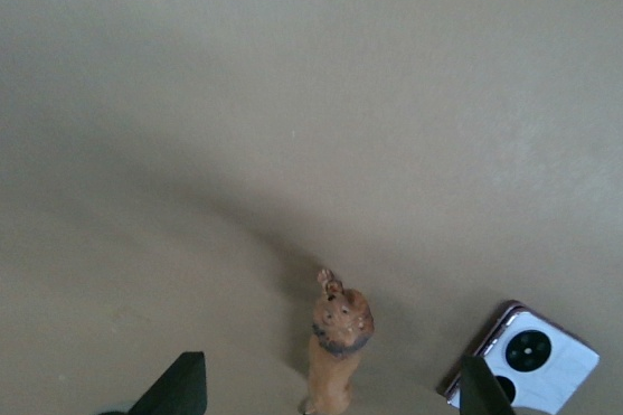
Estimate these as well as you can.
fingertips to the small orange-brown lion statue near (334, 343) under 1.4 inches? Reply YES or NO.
NO
